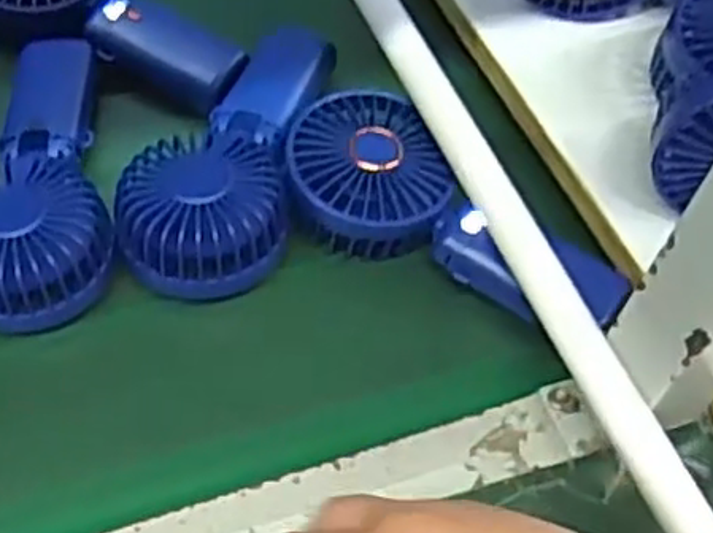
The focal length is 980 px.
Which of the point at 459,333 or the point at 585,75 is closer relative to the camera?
the point at 459,333

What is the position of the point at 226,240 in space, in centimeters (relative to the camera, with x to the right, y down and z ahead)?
(-6.3, -1.2, 46.3)

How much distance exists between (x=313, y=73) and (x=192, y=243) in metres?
0.149

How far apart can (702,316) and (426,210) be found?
15.2 centimetres

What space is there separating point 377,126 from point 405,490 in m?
0.182

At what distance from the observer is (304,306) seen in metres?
0.498

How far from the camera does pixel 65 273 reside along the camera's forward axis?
17.69 inches

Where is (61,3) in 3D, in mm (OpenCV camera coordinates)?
(-170, -151, 555)

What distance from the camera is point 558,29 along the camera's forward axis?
0.576 meters

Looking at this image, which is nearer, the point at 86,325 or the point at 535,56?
the point at 86,325

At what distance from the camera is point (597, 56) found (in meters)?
0.565

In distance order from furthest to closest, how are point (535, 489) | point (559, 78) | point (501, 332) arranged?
point (559, 78) → point (501, 332) → point (535, 489)

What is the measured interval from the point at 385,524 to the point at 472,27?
329 millimetres

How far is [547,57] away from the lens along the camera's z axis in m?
0.565

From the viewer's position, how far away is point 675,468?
407 mm

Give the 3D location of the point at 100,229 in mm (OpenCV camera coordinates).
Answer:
(-126, -19, 472)

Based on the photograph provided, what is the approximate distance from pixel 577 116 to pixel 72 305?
285mm

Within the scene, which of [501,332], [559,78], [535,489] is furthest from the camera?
[559,78]

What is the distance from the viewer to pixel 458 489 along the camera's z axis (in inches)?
17.44

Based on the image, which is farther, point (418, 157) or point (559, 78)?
point (559, 78)

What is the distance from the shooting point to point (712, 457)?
457 millimetres

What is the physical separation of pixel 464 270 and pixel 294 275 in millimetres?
85

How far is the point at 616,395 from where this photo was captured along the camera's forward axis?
1.392ft
